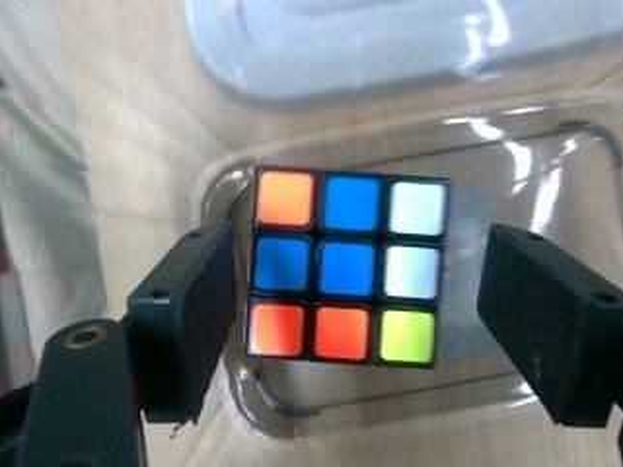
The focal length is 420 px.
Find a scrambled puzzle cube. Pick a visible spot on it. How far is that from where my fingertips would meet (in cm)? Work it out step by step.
Where the fingertips would meet: pixel (350, 257), depth ≈ 11.2 cm
Scrambled puzzle cube: pixel (347, 238), depth ≈ 9.9 cm
Forward = object depth − fingertip depth = 9.9 − 11.2 = -1.3 cm
Right of the fingertips ≈ -0.2 cm
Down from the fingertips ≈ -0.5 cm
Straight-line distance = √(forward² + right² + down²) = √((-1.3)² + (-0.2)² + (-0.5)²) = 1.4 cm
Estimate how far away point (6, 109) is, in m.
0.18
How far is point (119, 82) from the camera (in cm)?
17.9
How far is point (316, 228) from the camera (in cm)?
9.9
